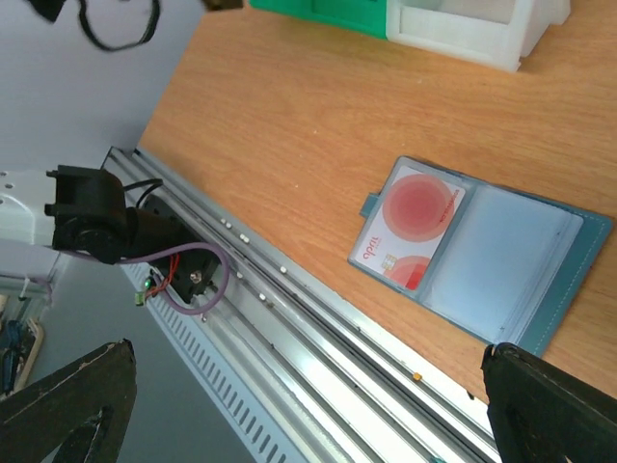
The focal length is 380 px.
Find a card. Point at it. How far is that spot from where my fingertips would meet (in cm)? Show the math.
Where the fingertips would meet: at (308, 363), depth ≈ 9.5 cm
Card: at (403, 235), depth ≈ 29.4 cm
Forward = object depth - fingertip depth = 29.4 - 9.5 = 19.9 cm
Right of the fingertips ≈ 7.5 cm
Down from the fingertips ≈ -2.8 cm
Total distance = sqrt(forward^2 + right^2 + down^2) = sqrt(19.9^2 + 7.5^2 + (-2.8)^2) = 21.4 cm
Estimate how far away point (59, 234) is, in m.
0.360
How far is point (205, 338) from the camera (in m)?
0.417
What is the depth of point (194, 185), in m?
0.508
